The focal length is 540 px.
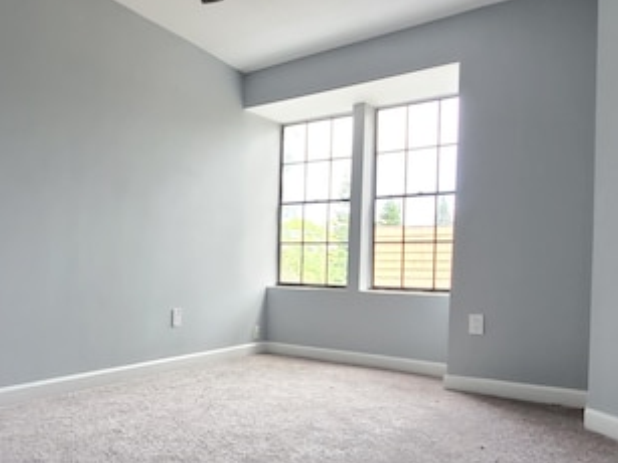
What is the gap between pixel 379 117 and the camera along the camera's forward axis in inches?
175

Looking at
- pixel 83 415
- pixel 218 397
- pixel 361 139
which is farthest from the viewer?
pixel 361 139

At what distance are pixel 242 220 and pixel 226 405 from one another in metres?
1.90

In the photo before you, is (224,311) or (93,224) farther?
(224,311)

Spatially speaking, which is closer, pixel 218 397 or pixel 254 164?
pixel 218 397

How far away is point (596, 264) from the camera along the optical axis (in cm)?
272

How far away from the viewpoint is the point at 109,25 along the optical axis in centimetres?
321

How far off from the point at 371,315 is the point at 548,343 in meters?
1.23

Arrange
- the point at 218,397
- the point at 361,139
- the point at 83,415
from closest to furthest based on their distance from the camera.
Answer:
the point at 83,415
the point at 218,397
the point at 361,139

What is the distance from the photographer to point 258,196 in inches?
180

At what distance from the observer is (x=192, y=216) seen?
3856 millimetres

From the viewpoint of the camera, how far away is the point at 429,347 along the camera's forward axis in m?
3.87

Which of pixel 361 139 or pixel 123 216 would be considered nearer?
pixel 123 216

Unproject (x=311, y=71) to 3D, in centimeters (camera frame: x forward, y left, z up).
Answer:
(419, 1, 122)

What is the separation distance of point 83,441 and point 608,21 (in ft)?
9.86

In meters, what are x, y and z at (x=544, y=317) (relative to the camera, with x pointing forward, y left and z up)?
(3.29, -1.32, -0.49)

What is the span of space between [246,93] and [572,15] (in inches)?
91.2

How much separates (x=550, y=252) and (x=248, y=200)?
224 cm

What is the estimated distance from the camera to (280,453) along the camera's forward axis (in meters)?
2.10

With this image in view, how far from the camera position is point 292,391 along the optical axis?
3174 millimetres

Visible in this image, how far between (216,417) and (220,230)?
1.85 meters

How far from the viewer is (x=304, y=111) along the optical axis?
4.58m

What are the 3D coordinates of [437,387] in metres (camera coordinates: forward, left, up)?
(3.49, -0.78, -0.97)
